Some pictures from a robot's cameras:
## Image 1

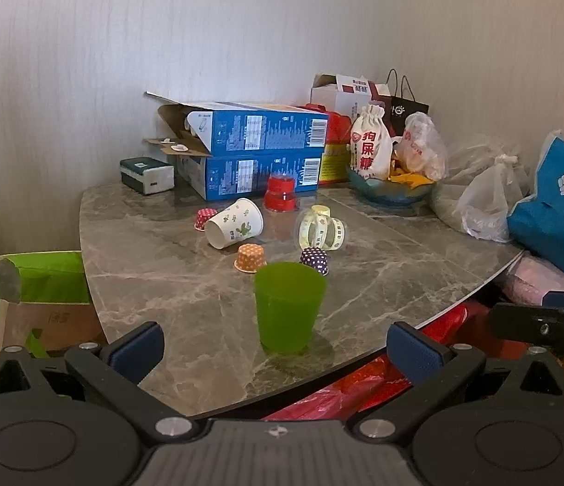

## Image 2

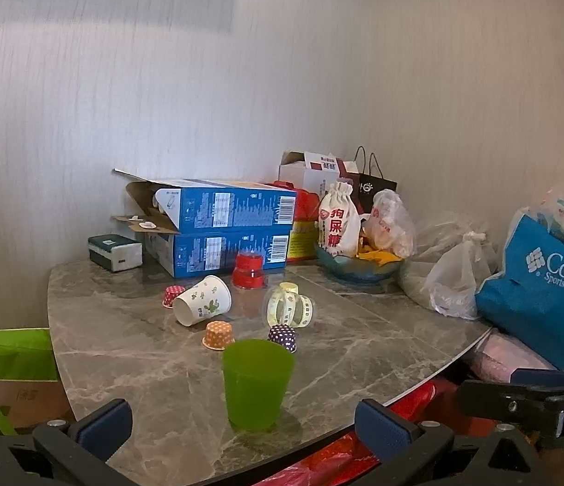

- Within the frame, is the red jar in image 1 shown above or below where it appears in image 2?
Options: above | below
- above
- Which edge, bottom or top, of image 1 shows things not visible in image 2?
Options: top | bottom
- bottom
